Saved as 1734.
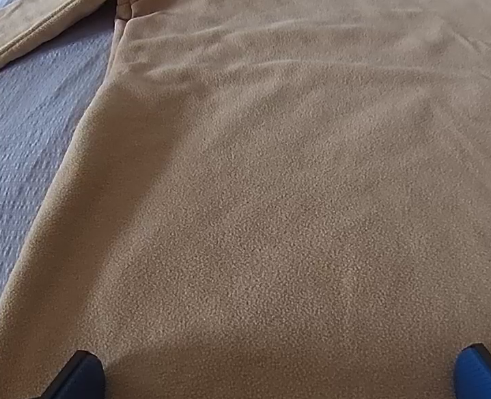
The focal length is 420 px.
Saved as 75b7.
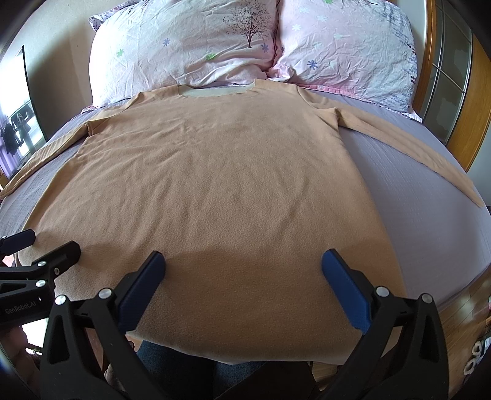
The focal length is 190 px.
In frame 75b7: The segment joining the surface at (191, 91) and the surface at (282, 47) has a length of 254 millimeters.
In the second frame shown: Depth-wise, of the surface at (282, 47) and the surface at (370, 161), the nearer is the surface at (370, 161).
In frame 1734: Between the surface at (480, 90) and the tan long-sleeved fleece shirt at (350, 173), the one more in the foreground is the tan long-sleeved fleece shirt at (350, 173).
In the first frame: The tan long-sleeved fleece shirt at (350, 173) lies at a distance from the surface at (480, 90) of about 94 millimeters.
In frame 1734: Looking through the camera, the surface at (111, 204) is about 145 millimeters away.
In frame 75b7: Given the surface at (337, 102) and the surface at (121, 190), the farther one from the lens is the surface at (337, 102).
